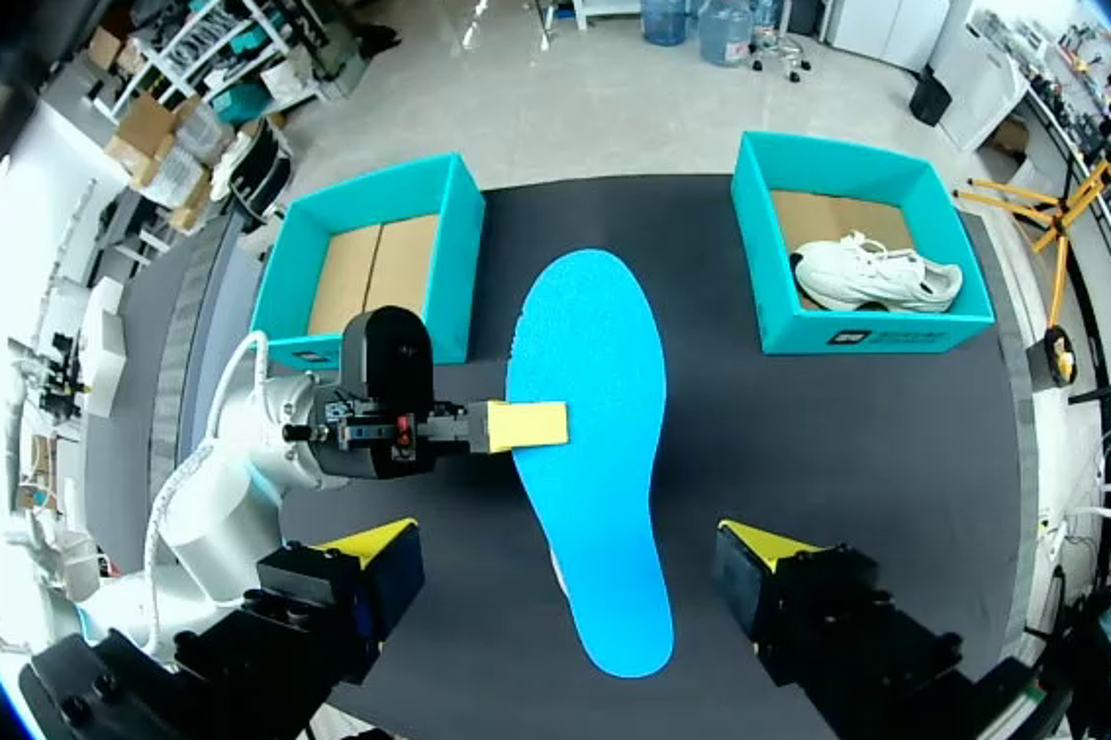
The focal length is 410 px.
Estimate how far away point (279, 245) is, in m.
0.58
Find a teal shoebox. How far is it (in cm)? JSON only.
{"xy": [774, 161], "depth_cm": 52.1}
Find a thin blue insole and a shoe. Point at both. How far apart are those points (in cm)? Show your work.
Thin blue insole: pixel (588, 355), depth ≈ 21.6 cm
Shoe: pixel (849, 273), depth ≈ 46.3 cm
Offset across the image ≈ 40.0 cm
Depth offset = 46.3 - 21.6 = 24.7 cm
Distance = √(offset across the image² + depth offset²) = √(40.0² + 24.7²) = 47.0 cm
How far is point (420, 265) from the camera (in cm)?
65.8
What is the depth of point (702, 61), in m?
1.72
